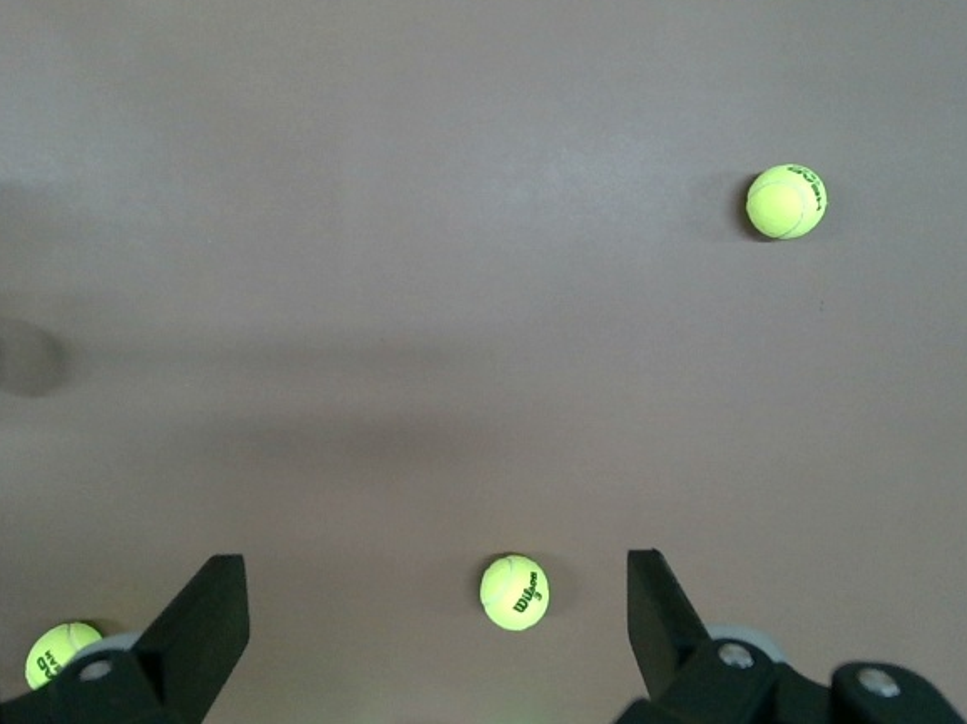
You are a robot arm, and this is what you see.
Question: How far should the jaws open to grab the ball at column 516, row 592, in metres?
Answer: Approx. 0.068 m.

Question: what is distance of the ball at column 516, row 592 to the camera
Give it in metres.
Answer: Approx. 0.615 m.

